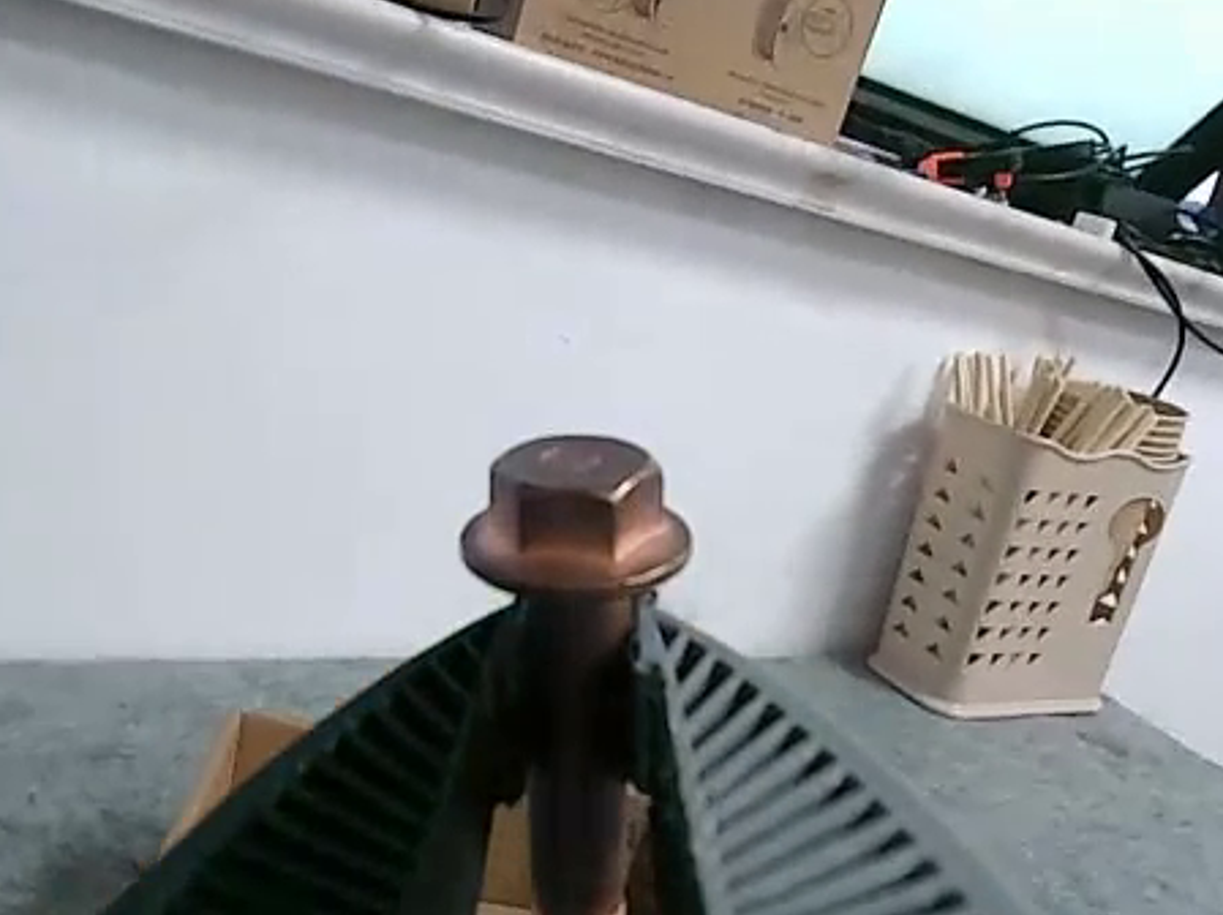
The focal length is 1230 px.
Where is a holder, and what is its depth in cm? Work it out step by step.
Location: (1028, 570)
Opposite edges: (984, 716), (1062, 447)
Apparent span = √((1062 − 984)² + (716 − 447)²) = 280 px
Physical span ≈ 16.1 cm
Distance = focal length × physical span / apparent span = 1230 × 16.1 / 280 = 70.7 cm
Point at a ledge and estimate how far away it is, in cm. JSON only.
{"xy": [295, 36], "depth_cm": 43.0}
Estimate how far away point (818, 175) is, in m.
0.568
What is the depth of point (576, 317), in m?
0.556
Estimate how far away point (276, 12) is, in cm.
42.3
